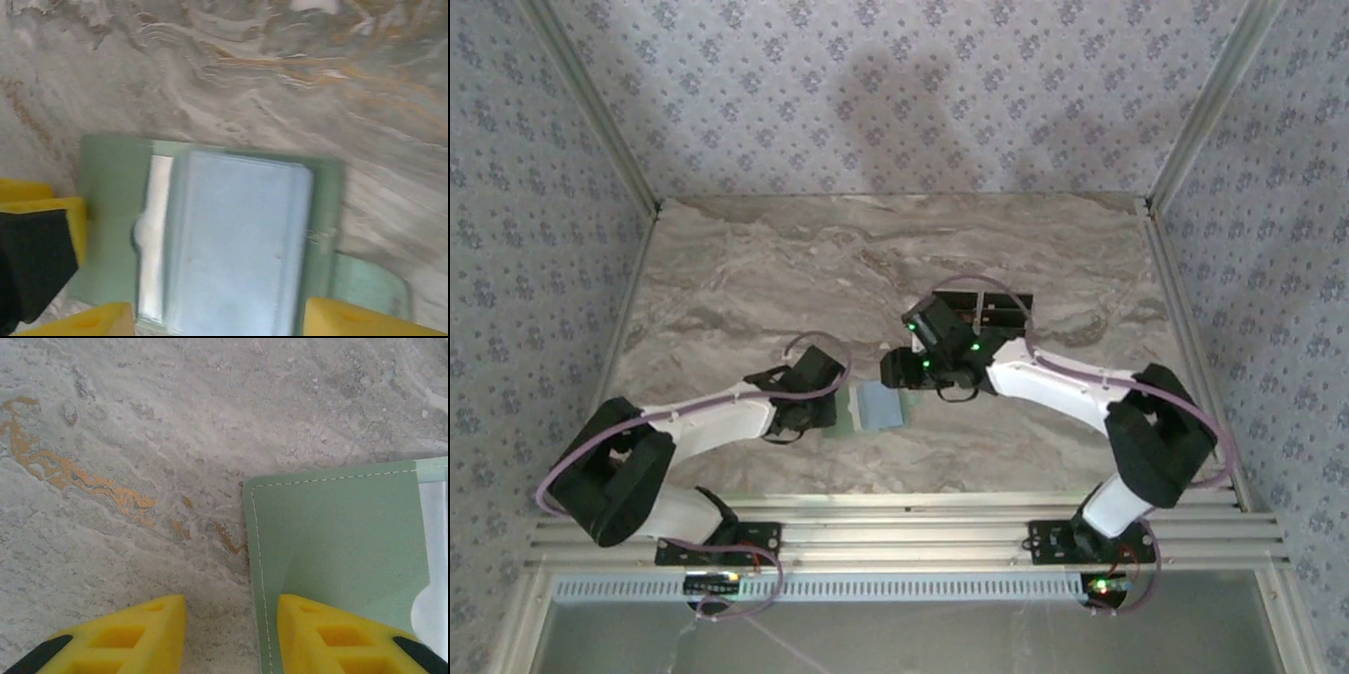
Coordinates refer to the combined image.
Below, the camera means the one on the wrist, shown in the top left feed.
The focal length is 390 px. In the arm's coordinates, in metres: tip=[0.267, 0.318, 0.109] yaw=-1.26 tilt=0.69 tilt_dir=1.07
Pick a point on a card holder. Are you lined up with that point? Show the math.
Card holder: at (109, 215)
Spot straight below the gripper: (321, 254)
Error right in the picture: about -0.127 m
Error up in the picture: about 0.014 m
Picture right, in the arm's axes = (cos(yaw), sin(yaw)) = (cos(-1.26), sin(-1.26)) = (0.306, -0.952)
Picture up, in the arm's axes = (-sin(yaw), cos(yaw)) = (0.952, 0.306)
Move = error right * picture right + error up * picture up = -0.127 * (0.306, -0.952) + 0.014 * (0.952, 0.306) = (-0.026, 0.125) m
Goal = tip + move = (0.267, 0.318) + (-0.026, 0.125) = (0.241, 0.443) m
Distance to move = sqrt((-0.026)^2 + 0.125^2) = 0.128 m
Lined up (within 0.02 m)? 0.128 >= 0.02, so no
